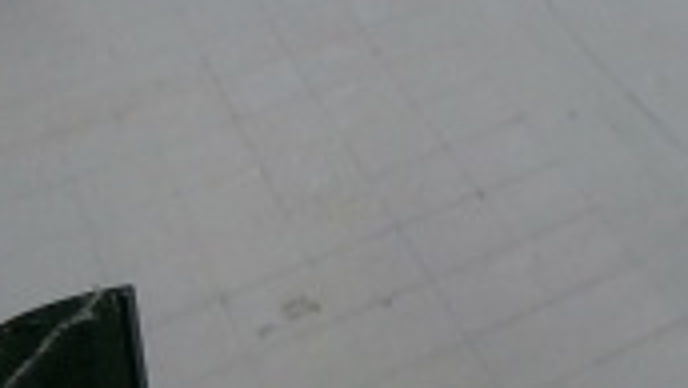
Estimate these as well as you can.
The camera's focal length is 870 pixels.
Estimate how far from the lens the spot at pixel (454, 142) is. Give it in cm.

24.3 centimetres

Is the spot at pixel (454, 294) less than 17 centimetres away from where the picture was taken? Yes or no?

no

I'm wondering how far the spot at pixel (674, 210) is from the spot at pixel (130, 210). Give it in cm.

14.4 centimetres

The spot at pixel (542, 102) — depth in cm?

25.0 centimetres

